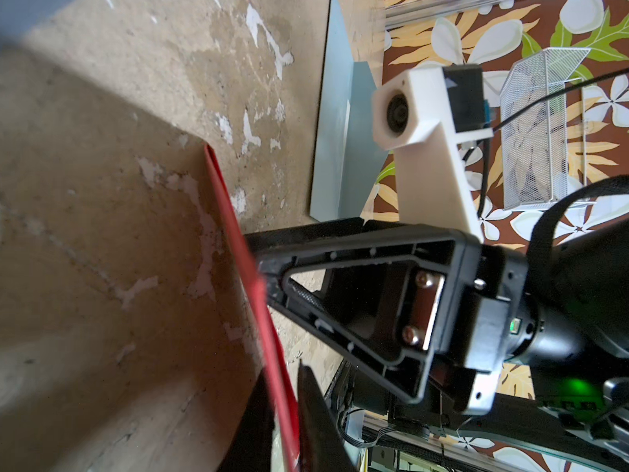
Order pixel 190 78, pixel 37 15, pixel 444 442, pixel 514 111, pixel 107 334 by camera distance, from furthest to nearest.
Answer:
pixel 444 442 > pixel 514 111 > pixel 190 78 > pixel 107 334 > pixel 37 15

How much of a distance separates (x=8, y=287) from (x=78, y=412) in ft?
0.135

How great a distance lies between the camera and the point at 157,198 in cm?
9.2

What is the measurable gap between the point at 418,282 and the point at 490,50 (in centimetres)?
80.2

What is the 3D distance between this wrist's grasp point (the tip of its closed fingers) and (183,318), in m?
0.051

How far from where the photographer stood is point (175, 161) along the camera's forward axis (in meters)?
0.099

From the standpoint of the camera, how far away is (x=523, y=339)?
153 millimetres

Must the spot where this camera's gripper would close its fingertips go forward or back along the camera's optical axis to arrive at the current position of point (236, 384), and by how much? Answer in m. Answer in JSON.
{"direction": "forward", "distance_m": 0.055}

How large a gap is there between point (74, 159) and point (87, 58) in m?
0.027

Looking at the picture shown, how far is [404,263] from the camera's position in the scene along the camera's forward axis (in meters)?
0.114

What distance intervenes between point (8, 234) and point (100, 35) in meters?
0.057

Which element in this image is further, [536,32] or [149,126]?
[536,32]

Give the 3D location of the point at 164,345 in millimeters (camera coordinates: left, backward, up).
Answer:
(60, -100, -41)

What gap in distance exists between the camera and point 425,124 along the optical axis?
130 mm

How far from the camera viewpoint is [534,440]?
0.345 m

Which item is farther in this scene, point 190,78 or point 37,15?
point 190,78

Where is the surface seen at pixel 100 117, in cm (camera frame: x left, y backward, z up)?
(6.3, -7.2, 3.3)

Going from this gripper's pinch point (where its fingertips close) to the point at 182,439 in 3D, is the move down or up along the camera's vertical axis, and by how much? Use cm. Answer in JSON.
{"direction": "down", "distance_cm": 3.5}

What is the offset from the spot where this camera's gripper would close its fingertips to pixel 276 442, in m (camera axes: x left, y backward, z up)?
(0.021, -0.110, -0.101)

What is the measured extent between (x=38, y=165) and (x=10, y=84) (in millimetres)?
17

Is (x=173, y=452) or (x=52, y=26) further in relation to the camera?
(x=173, y=452)

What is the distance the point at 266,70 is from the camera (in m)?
0.157

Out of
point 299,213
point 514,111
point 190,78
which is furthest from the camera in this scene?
point 514,111

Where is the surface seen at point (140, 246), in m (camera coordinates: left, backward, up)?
(0.061, -0.087, -0.003)

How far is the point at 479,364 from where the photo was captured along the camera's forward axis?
4.33 inches

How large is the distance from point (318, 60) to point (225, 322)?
0.741 ft

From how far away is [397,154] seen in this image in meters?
0.162
